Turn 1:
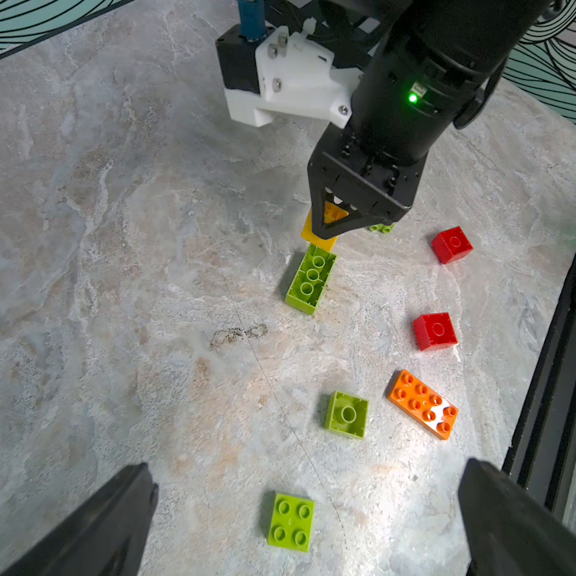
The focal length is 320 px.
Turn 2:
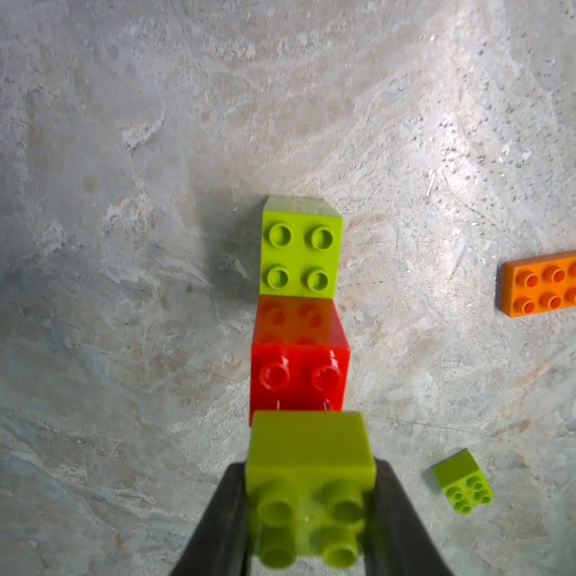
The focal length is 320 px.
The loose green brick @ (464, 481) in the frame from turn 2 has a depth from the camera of 10 inches.
